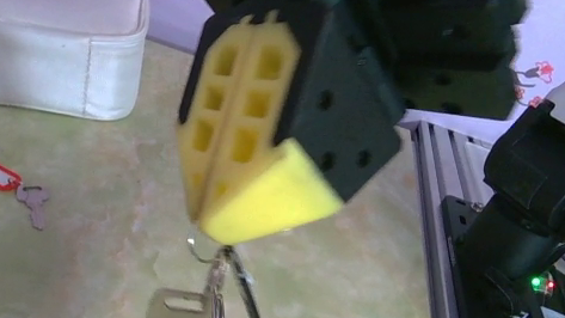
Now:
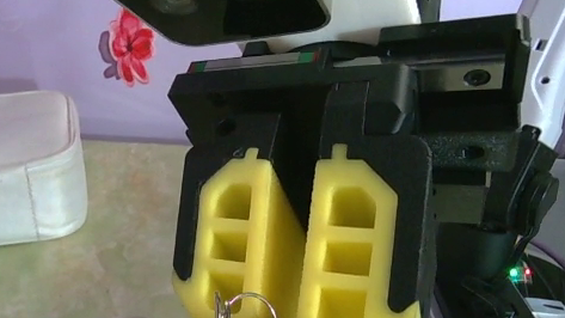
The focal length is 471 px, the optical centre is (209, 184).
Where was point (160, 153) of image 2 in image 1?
hidden
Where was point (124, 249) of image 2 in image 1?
[163, 148]
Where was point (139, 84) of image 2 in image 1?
out of view
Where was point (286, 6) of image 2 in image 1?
moved
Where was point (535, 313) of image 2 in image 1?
out of view
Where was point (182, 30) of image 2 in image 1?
moved
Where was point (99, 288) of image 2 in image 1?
[132, 176]
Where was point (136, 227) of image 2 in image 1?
hidden
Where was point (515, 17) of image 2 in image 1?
moved
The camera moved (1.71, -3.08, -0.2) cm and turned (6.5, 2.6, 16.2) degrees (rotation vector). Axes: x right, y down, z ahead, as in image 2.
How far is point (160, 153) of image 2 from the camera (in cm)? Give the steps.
Same point in image 1: hidden, so can't triangulate
Estimated depth ~ 68.8 cm
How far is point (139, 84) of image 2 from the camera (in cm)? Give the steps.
Same point in image 1: out of view, so can't triangulate
Estimated depth ~ 73.8 cm
